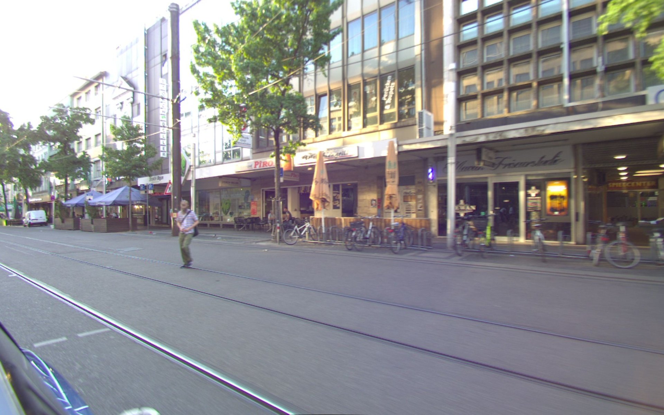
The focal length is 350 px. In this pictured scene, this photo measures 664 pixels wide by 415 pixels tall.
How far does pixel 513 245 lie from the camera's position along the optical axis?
11.7 metres

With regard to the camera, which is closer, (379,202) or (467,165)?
(467,165)

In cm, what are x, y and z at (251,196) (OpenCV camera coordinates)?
(-527, -64, 2406)

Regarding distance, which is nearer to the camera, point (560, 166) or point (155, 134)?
point (560, 166)

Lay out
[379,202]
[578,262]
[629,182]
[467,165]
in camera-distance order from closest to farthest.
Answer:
[578,262] < [467,165] < [379,202] < [629,182]

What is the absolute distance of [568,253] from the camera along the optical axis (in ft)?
30.3

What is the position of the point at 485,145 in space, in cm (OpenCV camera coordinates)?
(546, -204, 1189)

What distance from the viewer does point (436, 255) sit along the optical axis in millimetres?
10037

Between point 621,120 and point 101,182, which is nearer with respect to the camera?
point 621,120

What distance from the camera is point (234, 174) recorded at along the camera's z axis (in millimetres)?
19006

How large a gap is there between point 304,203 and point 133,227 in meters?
13.1

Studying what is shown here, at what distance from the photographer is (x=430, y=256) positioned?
9.83 metres

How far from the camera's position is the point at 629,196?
24.7 m

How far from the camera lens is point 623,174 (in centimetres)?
2266

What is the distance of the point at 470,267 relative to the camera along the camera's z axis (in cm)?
811

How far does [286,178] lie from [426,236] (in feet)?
29.7

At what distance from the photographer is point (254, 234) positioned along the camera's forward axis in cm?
1884

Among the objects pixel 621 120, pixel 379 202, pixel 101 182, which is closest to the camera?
pixel 621 120

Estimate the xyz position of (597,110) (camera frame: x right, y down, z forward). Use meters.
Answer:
(8.58, -2.96, 10.95)

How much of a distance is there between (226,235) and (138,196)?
12.2m

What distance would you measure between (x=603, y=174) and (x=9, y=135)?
59.6 metres

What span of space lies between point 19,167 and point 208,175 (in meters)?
37.8

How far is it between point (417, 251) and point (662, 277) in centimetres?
556
